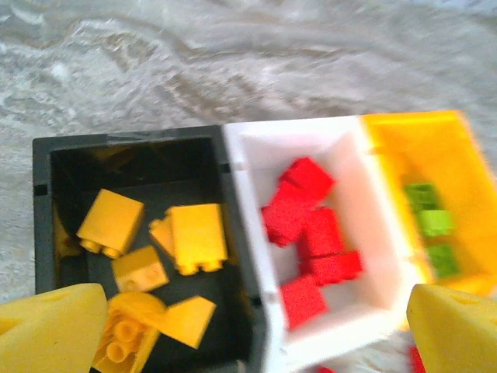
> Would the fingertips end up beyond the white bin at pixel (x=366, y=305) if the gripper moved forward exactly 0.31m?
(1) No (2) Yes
2
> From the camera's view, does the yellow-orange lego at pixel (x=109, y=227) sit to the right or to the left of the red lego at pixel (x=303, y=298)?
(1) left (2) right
1
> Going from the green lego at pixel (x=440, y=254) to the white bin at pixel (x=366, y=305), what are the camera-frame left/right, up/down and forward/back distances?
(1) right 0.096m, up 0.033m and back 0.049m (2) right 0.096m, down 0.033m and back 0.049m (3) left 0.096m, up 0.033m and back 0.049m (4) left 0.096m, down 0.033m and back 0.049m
4
